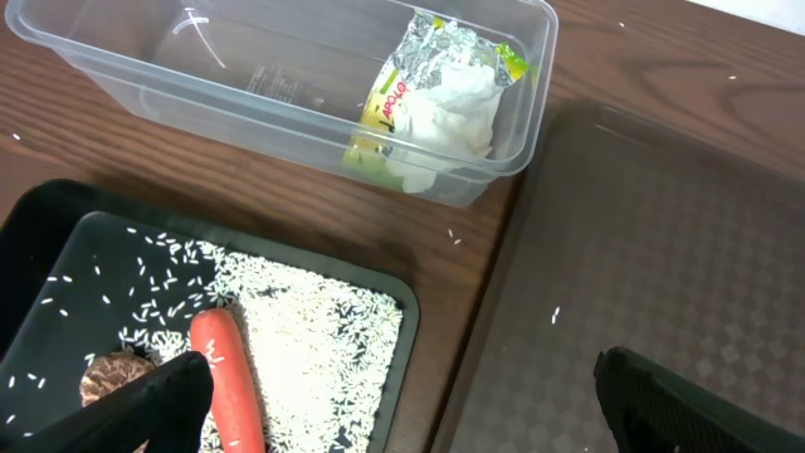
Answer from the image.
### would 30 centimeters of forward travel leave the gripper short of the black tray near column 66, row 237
Nope.

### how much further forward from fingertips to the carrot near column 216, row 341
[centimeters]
13 centimeters.

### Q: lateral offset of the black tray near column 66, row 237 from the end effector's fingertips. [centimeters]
24 centimeters left.

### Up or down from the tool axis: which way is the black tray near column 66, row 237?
Down.

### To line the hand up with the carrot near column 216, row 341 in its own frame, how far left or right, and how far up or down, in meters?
0.12 meters left / 0.10 meters down.

